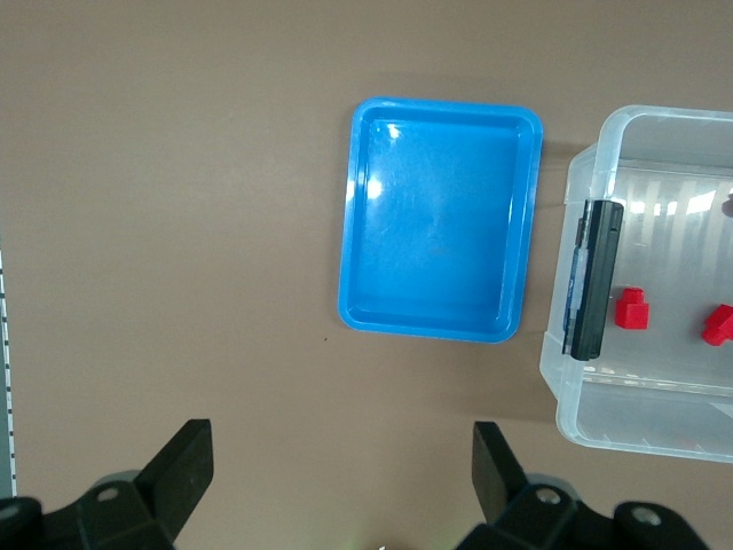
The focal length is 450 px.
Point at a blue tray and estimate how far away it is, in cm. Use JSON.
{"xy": [441, 186], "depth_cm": 65.1}
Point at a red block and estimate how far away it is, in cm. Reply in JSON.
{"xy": [632, 309], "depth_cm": 61.7}
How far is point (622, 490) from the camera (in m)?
0.695
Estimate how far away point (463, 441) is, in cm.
70.0
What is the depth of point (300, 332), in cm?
69.3
